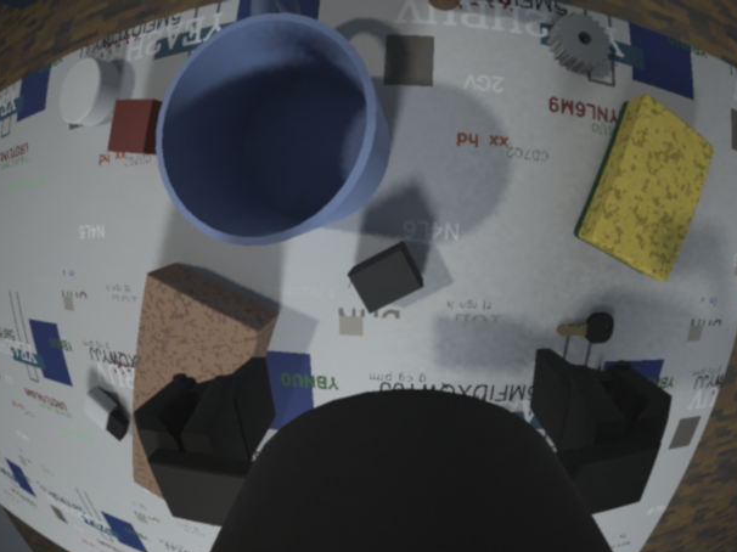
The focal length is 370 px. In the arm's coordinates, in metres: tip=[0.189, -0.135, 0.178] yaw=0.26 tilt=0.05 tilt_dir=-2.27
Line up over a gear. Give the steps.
Gear: at (573, 49)
Where the gripper would land: (405, 312)
Error right in the picture ≈ 0.091 m
Error up in the picture ≈ 0.145 m
Picture right, in the arm's axes = (cos(yaw), sin(yaw)) = (cos(0.26), sin(0.26)) = (0.966, 0.257)
Picture up, in the arm's axes = (-sin(yaw), cos(yaw)) = (-0.257, 0.966)
Move = error right × picture right + error up × picture up = 0.091 × (0.966, 0.257) + 0.145 × (-0.257, 0.966) = (0.051, 0.163) m
Target = tip + move = (0.189, -0.135) + (0.051, 0.163) = (0.240, 0.028) m
Distance to move = √(0.051² + 0.163²) = 0.171 m
Lined up before moving (within 0.02 m)? 0.171 ≥ 0.02, so no
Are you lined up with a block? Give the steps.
Block: at (386, 277)
Where the gripper would land: (405, 312)
Error right in the picture ≈ -0.009 m
Error up in the picture ≈ 0.025 m
Picture right, in the arm's axes = (cos(yaw), sin(yaw)) = (cos(0.26), sin(0.26)) = (0.966, 0.257)
Picture up, in the arm's axes = (-sin(yaw), cos(yaw)) = (-0.257, 0.966)
Move = error right × picture right + error up × picture up = -0.009 × (0.966, 0.257) + 0.025 × (-0.257, 0.966) = (-0.015, 0.022) m
Target = tip + move = (0.189, -0.135) + (-0.015, 0.022) = (0.174, -0.113) m
Distance to move = √((-0.015)² + 0.022²) = 0.027 m
Lined up (within 0.02 m)? 0.027 ≥ 0.02, so no
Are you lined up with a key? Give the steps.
Key: at (591, 328)
Where the gripper would land: (405, 312)
Error right in the picture ≈ 0.110 m
Error up in the picture ≈ -0.013 m
Picture right, in the arm's axes = (cos(yaw), sin(yaw)) = (cos(0.26), sin(0.26)) = (0.966, 0.257)
Picture up, in the arm's axes = (-sin(yaw), cos(yaw)) = (-0.257, 0.966)
Move = error right × picture right + error up × picture up = 0.110 × (0.966, 0.257) + (-0.013) × (-0.257, 0.966) = (0.110, 0.016) m
Target = tip + move = (0.189, -0.135) + (0.110, 0.016) = (0.299, -0.119) m
Distance to move = √(0.110² + 0.016²) = 0.111 m
Lined up (within 0.02 m)? 0.111 ≥ 0.02, so no
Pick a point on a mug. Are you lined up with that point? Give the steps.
Mug: at (271, 129)
Where the gripper would land: (405, 312)
Error right in the picture ≈ -0.069 m
Error up in the picture ≈ 0.104 m
Picture right, in the arm's axes = (cos(yaw), sin(yaw)) = (cos(0.26), sin(0.26)) = (0.966, 0.257)
Picture up, in the arm's axes = (-sin(yaw), cos(yaw)) = (-0.257, 0.966)
Move = error right × picture right + error up × picture up = -0.069 × (0.966, 0.257) + 0.104 × (-0.257, 0.966) = (-0.093, 0.083) m
Target = tip + move = (0.189, -0.135) + (-0.093, 0.083) = (0.096, -0.052) m
Distance to move = √((-0.093)² + 0.083²) = 0.125 m
Lined up (within 0.02 m)? 0.125 ≥ 0.02, so no
